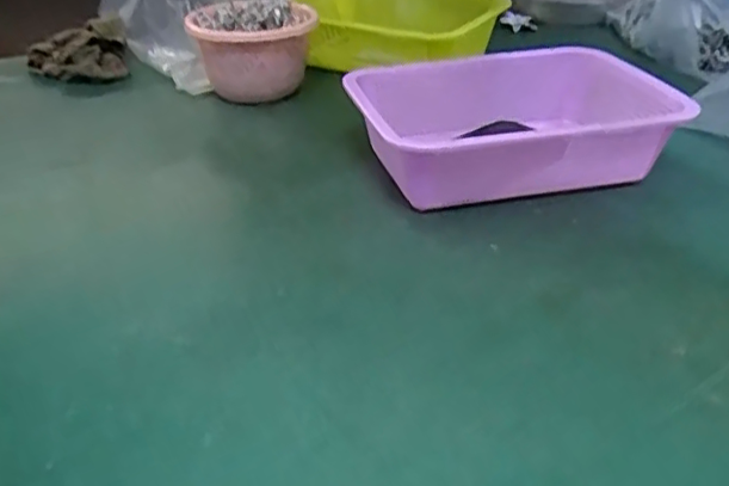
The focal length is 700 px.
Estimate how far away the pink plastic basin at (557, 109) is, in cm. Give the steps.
Opposite edges: (369, 144), (697, 104)
Physical span ≈ 30.6 cm
Apparent span = √((697 − 369)² + (144 − 104)²) = 330 px
Distance from the camera = focal length × physical span ÷ apparent span = 700 × 30.6 ÷ 330 = 64.9 cm
